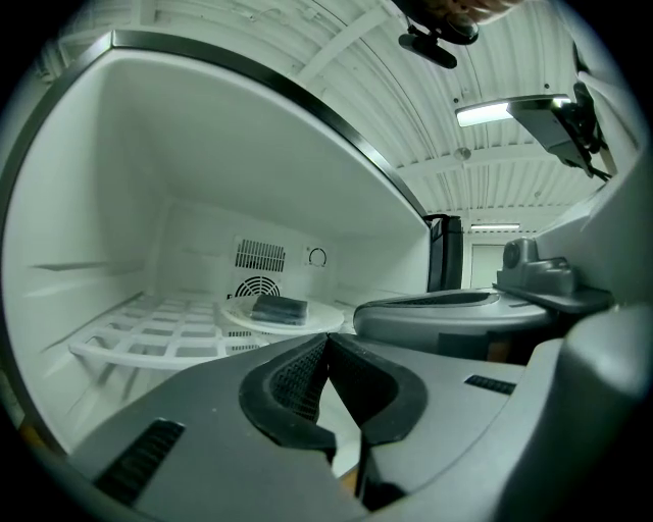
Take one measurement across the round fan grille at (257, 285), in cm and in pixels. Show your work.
Real size ≈ 7.0 cm
Edge pixels: (237, 286), (276, 285)
Apparent size = √((276 - 237)² + (286 - 285)²) = 39 px
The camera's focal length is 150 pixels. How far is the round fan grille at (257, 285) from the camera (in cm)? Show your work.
Depth = focal length × real size / apparent size = 150 × 7.0 / 39 = 26.9 cm
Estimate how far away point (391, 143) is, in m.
2.434
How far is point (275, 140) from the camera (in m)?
0.094
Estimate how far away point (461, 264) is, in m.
0.225
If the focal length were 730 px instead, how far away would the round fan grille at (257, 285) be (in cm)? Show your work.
Depth = focal length × real size / apparent size = 730 × 7.0 / 39 = 131.0 cm
